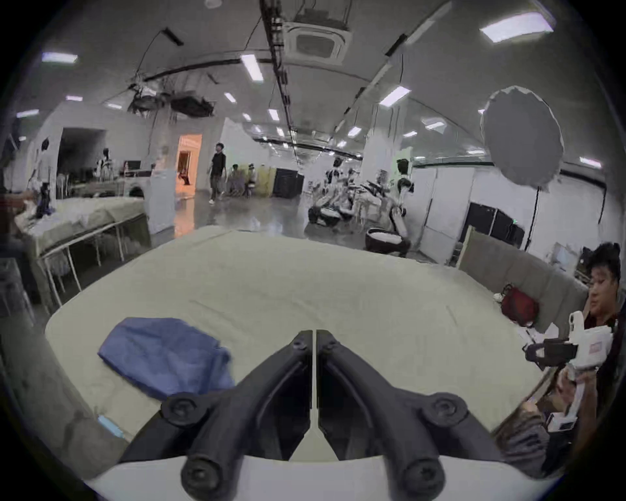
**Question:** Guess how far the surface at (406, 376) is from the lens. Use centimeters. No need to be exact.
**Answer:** roughly 31 cm

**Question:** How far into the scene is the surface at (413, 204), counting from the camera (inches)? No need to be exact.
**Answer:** roughly 145 in

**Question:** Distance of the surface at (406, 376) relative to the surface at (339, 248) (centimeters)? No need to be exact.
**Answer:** roughly 90 cm

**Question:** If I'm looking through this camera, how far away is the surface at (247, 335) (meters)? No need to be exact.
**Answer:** roughly 0.37 m

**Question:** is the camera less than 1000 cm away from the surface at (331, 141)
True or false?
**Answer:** true

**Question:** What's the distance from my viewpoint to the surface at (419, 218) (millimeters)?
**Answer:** roughly 3450 mm

